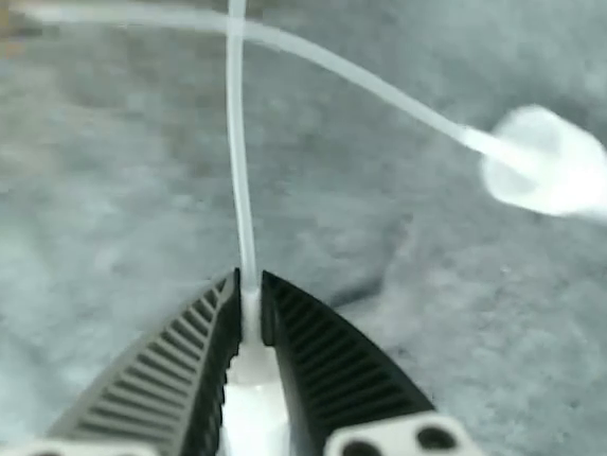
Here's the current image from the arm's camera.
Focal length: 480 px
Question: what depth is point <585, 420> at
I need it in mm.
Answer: about 162mm

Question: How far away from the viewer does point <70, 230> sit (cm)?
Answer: about 13.5cm

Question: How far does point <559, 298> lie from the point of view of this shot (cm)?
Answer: about 14.3cm

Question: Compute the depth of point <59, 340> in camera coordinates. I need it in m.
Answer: about 0.149m

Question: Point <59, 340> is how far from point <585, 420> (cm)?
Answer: about 17.5cm

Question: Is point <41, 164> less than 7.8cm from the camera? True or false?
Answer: false

